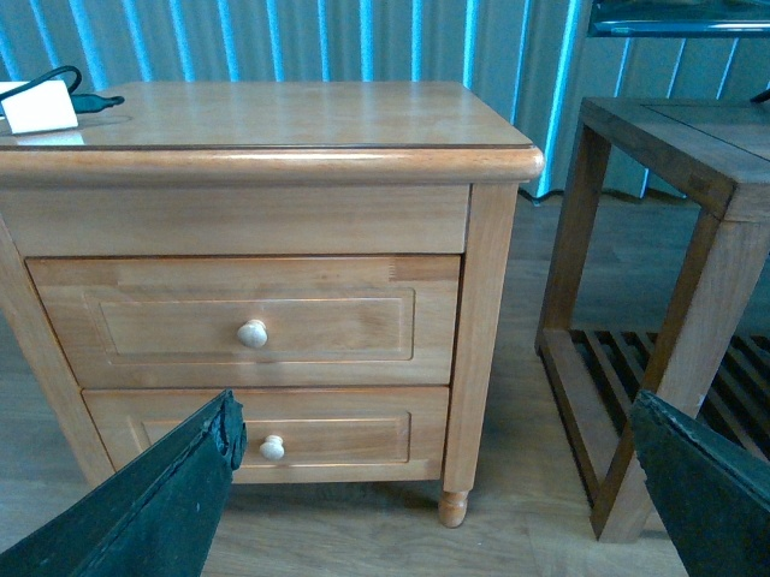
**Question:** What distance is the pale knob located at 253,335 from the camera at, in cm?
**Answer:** Looks like 42.3 cm.

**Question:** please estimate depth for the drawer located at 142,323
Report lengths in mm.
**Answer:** It's roughly 437 mm from the lens.

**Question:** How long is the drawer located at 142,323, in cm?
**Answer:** Roughly 36.9 cm at its longest.

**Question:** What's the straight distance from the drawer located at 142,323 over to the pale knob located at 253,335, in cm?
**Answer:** Roughly 10.7 cm.

